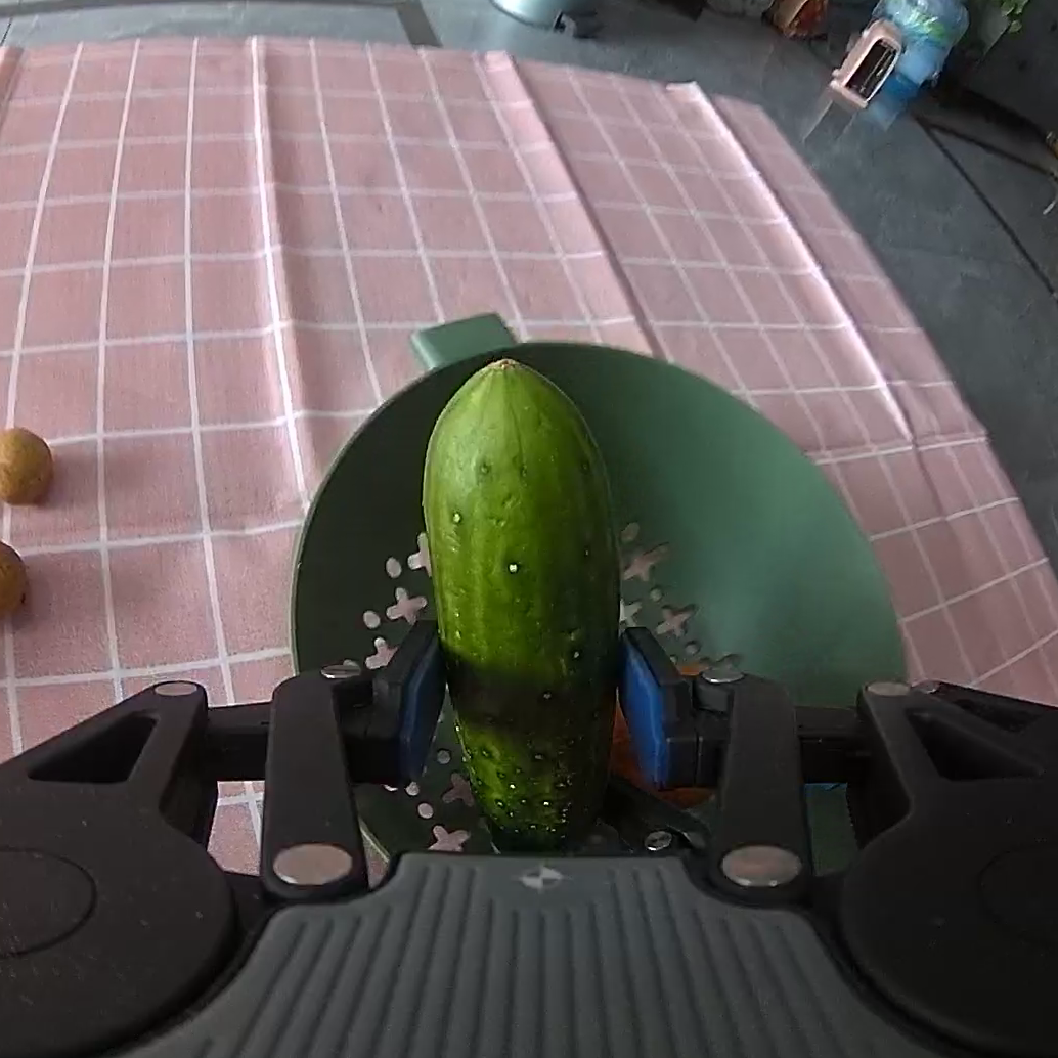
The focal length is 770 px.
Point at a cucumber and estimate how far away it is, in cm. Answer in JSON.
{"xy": [515, 486], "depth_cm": 10.9}
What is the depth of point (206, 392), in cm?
28.2
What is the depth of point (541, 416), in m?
0.110
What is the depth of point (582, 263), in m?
0.396
